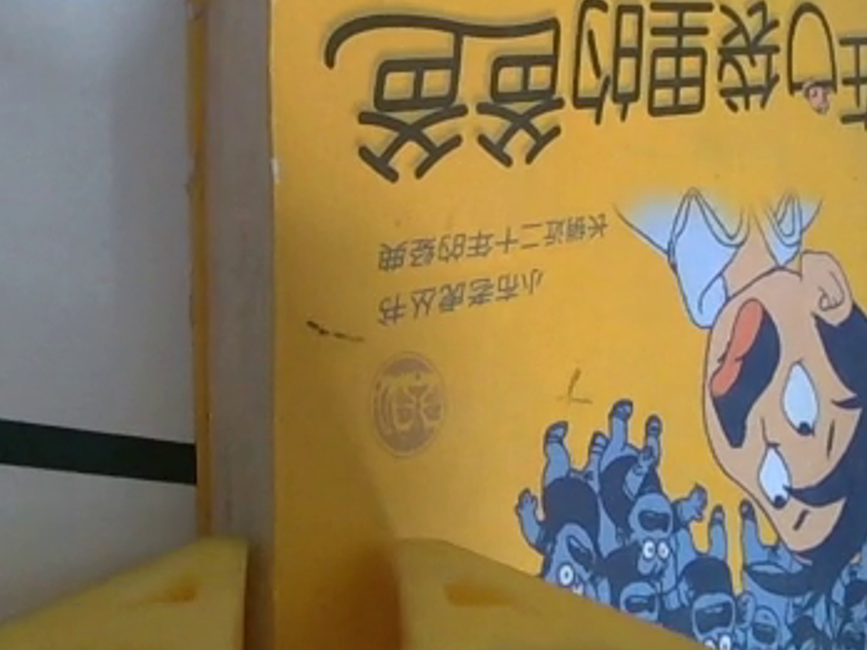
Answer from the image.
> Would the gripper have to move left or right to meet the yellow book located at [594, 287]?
right
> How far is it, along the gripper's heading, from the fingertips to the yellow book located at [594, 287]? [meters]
0.028
